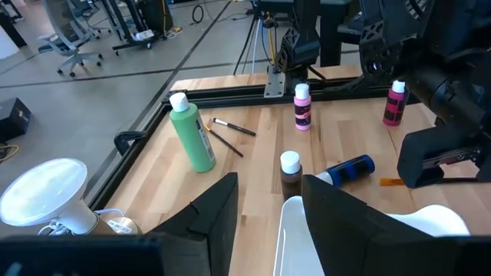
Horizontally, relative to the teal bottle @ (185, 116), is the dark bottle @ (290, 157) left or right in the picture? Right
Does the teal bottle @ (185, 116) span more than 0.031 metres in width? Reply YES or NO. YES
